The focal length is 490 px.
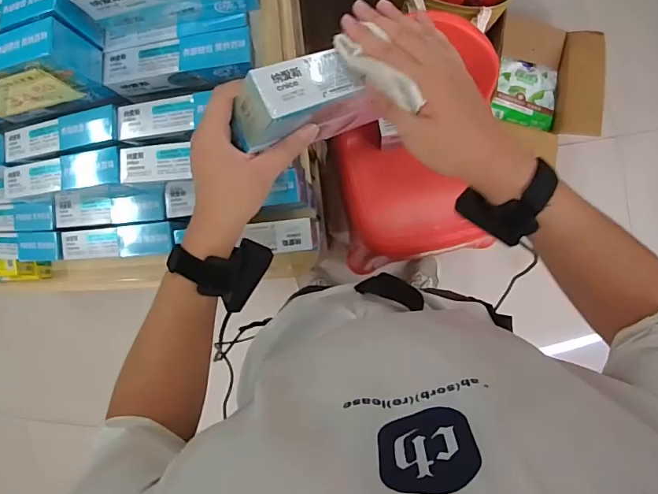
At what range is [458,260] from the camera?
1444mm

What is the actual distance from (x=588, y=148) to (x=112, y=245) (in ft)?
5.482

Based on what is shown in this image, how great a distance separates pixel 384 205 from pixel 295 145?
1.701 ft

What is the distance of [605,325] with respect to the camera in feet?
1.260

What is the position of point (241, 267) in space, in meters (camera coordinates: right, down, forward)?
(-0.083, 0.021, 0.453)

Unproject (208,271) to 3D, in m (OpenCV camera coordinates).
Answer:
(-0.104, 0.023, 0.414)

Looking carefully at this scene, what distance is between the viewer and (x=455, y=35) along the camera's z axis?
74.1cm

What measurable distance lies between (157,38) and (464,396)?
0.501 m

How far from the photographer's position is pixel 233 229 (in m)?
0.404

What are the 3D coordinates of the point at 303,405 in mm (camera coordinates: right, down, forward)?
(-18, 116, 339)

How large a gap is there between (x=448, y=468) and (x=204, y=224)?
0.896ft

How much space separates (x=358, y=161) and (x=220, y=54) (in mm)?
444

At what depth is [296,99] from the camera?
34.2 cm

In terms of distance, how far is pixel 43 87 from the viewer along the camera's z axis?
46.3 cm

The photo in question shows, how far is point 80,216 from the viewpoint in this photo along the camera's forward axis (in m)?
0.661

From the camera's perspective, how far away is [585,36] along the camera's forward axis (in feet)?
3.678

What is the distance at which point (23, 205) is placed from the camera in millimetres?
657
